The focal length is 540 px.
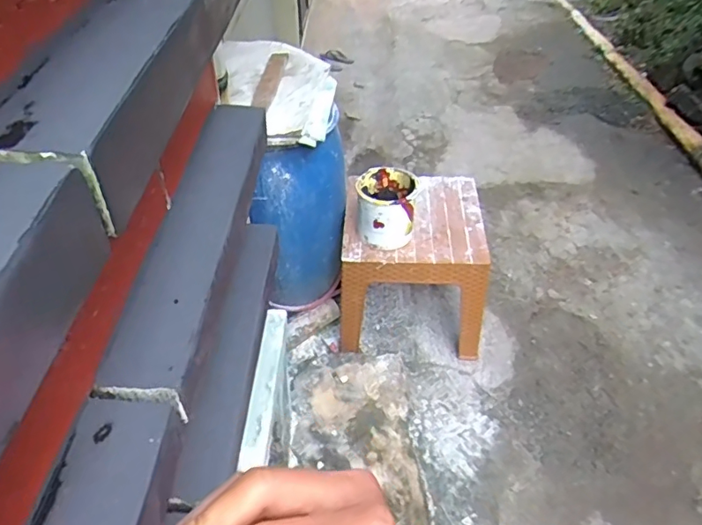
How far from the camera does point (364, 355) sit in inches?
76.08

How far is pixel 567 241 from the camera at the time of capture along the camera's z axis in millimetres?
2477

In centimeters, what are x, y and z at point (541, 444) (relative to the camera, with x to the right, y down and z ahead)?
(62.0, 59.4, 174.8)

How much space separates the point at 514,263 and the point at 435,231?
73.6 centimetres

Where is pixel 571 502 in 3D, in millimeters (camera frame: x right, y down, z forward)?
(669, 727, 1622)

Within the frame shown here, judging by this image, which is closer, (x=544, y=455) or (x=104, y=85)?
(x=104, y=85)

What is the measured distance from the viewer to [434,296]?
2197 millimetres

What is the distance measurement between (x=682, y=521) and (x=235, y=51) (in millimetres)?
2033

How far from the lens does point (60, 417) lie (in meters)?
0.489

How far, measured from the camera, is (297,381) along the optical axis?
72.00 inches

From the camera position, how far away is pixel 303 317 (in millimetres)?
1957

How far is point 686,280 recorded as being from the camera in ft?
8.017

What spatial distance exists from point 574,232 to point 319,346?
138.2 cm

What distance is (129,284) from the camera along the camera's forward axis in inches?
24.57

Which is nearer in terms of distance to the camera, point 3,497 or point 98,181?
point 98,181

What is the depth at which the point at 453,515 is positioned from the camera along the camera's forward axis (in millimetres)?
1563

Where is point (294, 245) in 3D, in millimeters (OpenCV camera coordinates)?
(-179, -54, 1688)

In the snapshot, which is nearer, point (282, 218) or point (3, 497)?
point (3, 497)

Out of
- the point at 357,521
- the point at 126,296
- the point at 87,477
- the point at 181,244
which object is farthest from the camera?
the point at 181,244

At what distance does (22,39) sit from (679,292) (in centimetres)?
263.2

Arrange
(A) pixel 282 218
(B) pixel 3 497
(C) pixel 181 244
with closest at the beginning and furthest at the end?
1. (B) pixel 3 497
2. (C) pixel 181 244
3. (A) pixel 282 218

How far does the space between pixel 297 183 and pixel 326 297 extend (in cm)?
55.6

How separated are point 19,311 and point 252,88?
1.416 metres
